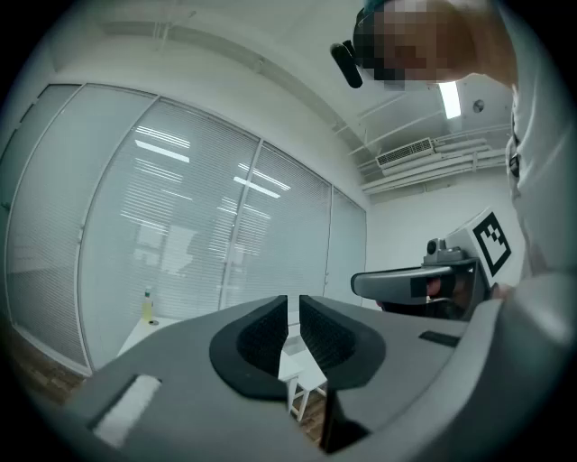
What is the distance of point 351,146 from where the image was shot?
228.5 centimetres

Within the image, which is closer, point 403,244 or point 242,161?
point 242,161

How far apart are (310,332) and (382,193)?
301.8cm

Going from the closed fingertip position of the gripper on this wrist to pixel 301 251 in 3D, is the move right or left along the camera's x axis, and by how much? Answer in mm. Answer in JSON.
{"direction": "right", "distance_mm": 111}

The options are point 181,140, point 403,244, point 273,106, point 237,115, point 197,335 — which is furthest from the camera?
point 403,244

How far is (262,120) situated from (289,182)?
2.568ft

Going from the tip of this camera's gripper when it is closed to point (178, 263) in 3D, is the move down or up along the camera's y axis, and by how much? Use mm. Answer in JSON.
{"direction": "down", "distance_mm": 168}

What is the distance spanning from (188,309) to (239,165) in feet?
3.870

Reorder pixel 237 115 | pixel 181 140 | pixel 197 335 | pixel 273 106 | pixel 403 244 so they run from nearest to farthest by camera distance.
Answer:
1. pixel 197 335
2. pixel 181 140
3. pixel 237 115
4. pixel 273 106
5. pixel 403 244

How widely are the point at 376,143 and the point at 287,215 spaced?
2280mm

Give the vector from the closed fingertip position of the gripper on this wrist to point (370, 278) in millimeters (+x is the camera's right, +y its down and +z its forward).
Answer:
(69, -7, 5)

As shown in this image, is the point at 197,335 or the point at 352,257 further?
the point at 352,257

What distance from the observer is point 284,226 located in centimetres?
126.6

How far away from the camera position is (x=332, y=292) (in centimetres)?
154.2

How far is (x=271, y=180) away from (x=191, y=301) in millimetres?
1197

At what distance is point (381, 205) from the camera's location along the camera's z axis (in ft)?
7.543

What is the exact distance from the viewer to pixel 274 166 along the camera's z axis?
1.284 m

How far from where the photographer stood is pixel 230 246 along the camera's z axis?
95.7 centimetres

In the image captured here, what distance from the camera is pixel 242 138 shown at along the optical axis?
1.102 meters

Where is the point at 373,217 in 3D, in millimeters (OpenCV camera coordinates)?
(1594, -238, 2342)

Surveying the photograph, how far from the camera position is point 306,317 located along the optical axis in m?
0.094

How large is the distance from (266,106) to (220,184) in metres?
1.220

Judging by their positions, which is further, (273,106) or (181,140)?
(273,106)

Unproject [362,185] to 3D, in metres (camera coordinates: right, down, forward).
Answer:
(1.394, -0.859, 2.346)

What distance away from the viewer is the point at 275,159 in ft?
4.265

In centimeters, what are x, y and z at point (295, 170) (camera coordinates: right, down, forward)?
(6.2, -67.4, 144.3)

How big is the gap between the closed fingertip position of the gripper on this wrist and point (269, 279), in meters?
1.079
